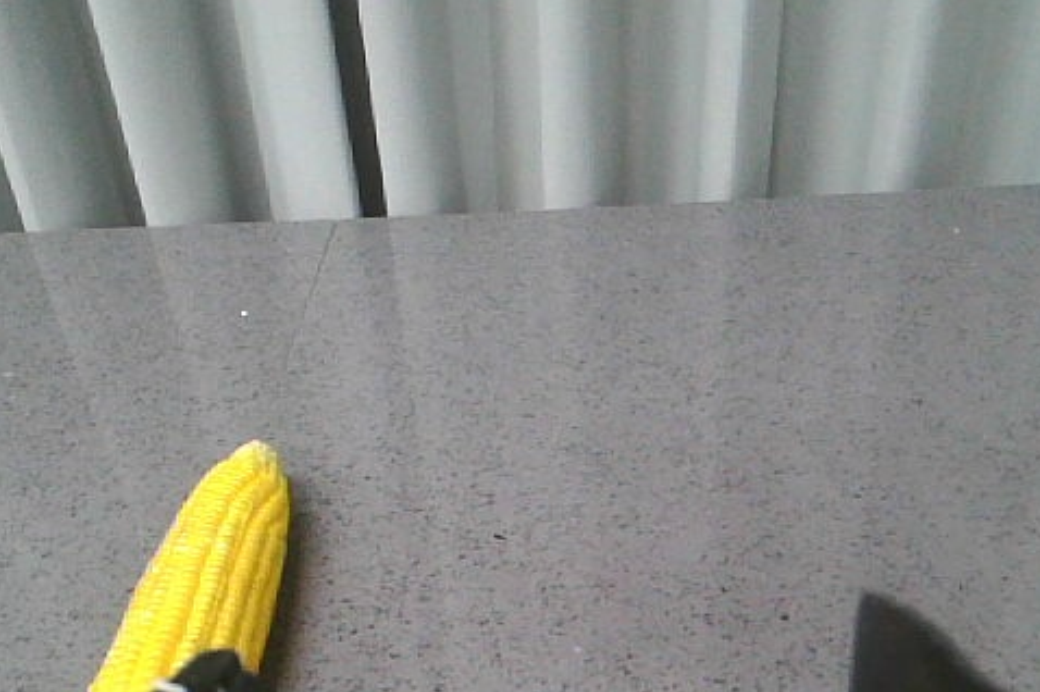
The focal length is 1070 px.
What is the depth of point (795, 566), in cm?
44.3
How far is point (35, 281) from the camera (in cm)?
69.8
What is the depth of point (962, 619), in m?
0.415
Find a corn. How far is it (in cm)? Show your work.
Location: (207, 590)
Edge pixels: (140, 579), (266, 638)
Size in the image = sqrt((266 - 140)^2 + (638 - 579)^2) = 139 px
Actual size ≈ 4.9 cm
Depth = focal length * actual size / size in the image = 1070 * 4.9 / 139 = 37.7 cm
